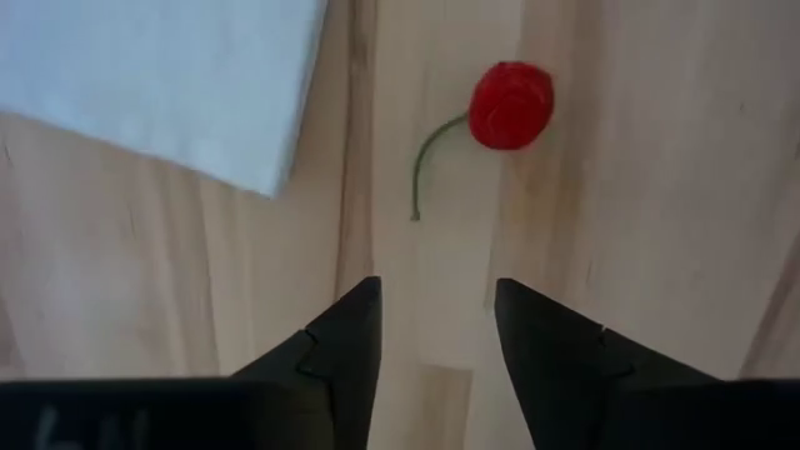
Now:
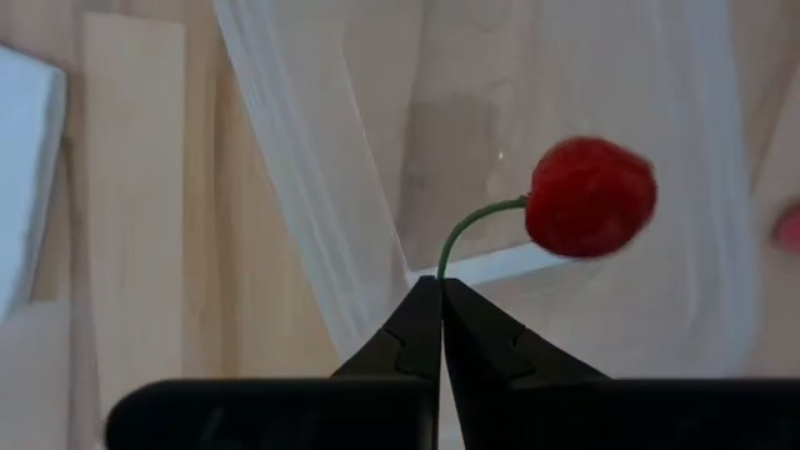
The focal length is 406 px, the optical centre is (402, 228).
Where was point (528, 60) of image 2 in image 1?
out of view
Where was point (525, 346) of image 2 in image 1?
on the gripper
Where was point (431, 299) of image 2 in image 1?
on the gripper
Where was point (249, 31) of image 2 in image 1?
out of view
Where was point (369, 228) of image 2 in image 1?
out of view
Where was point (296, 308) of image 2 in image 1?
[691, 140]
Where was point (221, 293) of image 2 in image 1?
[569, 125]
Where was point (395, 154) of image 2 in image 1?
out of view
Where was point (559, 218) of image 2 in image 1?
moved
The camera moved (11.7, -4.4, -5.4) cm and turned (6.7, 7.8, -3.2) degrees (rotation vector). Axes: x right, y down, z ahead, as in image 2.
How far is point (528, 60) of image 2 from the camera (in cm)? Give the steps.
In image 1: out of view, so can't triangulate
Depth by eye ≈ 15.8 cm
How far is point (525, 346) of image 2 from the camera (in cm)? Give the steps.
In image 1: it moves with the camera, so can't triangulate
Depth by eye ≈ 6.8 cm
